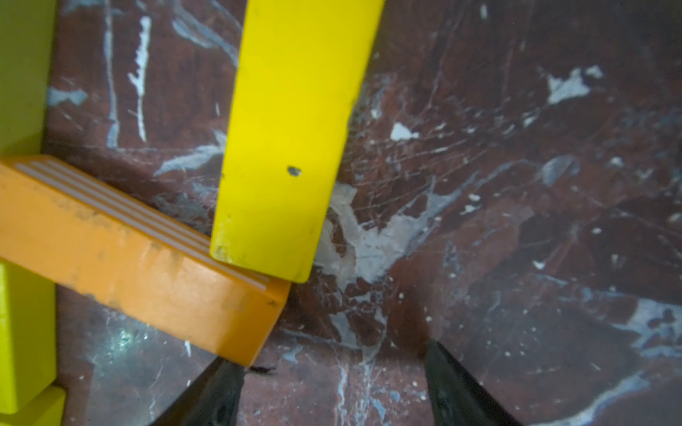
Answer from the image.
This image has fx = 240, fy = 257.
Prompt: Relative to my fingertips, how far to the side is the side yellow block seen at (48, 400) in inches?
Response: left 4.6

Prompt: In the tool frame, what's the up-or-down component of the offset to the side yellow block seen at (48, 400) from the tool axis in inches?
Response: down 0.8

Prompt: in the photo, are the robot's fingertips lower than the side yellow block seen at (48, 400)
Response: no

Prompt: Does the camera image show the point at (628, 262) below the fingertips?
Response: no

